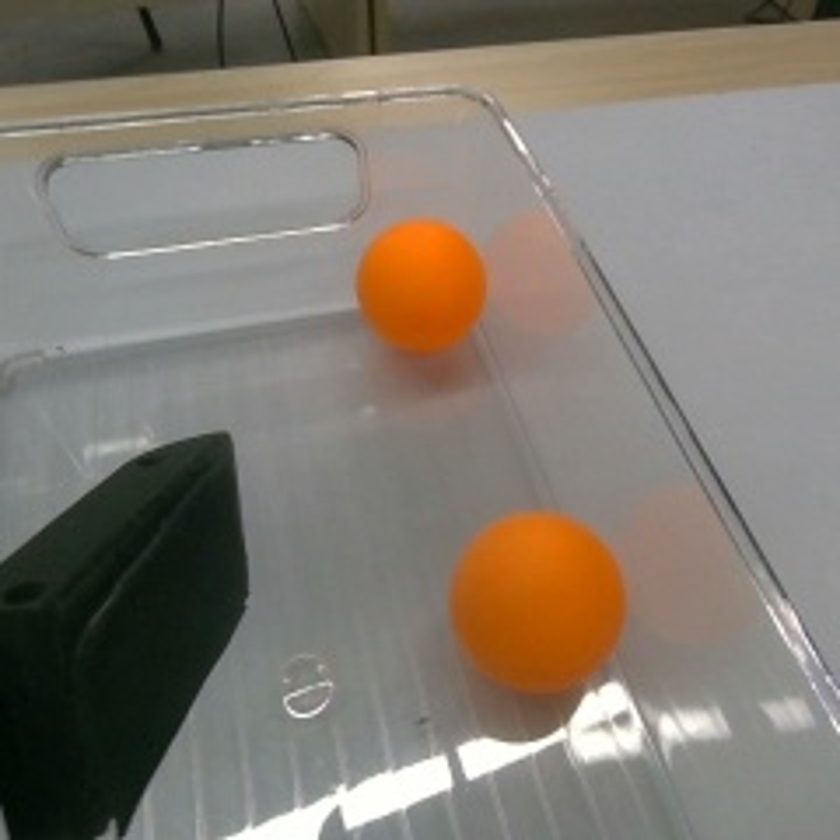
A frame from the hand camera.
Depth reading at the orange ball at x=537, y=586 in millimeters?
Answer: roughly 163 mm
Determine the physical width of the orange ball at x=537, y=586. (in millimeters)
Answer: roughly 38 mm
